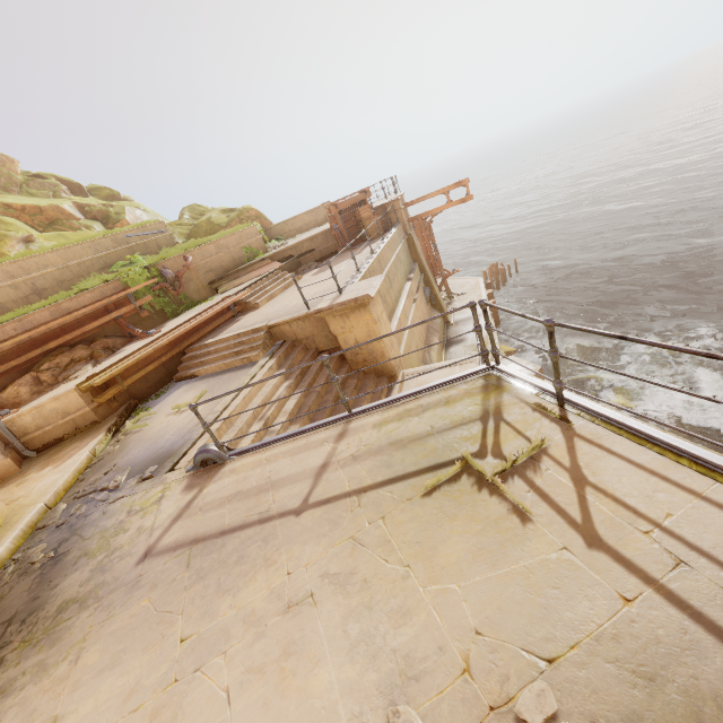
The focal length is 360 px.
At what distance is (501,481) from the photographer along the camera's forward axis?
10.9 feet

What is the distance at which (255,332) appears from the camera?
392 inches

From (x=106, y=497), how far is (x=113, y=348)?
7.22m

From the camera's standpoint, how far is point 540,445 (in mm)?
3465

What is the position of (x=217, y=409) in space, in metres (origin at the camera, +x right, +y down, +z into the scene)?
(-2.95, 0.98, 7.41)

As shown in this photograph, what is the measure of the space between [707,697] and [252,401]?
23.9 feet

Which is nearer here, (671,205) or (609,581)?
(609,581)

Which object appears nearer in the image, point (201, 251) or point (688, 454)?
point (688, 454)

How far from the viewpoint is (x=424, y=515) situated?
330cm

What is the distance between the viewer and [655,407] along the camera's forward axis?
1230 cm

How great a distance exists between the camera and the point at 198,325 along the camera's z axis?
38.1ft

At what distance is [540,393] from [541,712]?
289 cm

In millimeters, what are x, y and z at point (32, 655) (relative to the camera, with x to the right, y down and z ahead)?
(-3259, 2913, 3578)

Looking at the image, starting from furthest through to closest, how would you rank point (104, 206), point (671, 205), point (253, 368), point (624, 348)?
1. point (671, 205)
2. point (104, 206)
3. point (624, 348)
4. point (253, 368)

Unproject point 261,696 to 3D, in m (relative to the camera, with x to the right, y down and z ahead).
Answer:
(-0.69, 2.33, 2.51)

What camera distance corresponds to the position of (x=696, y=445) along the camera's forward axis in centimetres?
287

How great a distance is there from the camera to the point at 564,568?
8.20 feet

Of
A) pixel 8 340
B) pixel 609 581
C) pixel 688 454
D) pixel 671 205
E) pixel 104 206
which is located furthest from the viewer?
pixel 671 205

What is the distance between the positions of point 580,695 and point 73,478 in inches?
326

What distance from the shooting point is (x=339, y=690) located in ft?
7.77

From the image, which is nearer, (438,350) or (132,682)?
(132,682)

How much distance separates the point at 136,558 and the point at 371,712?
3.42m

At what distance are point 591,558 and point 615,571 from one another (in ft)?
0.47
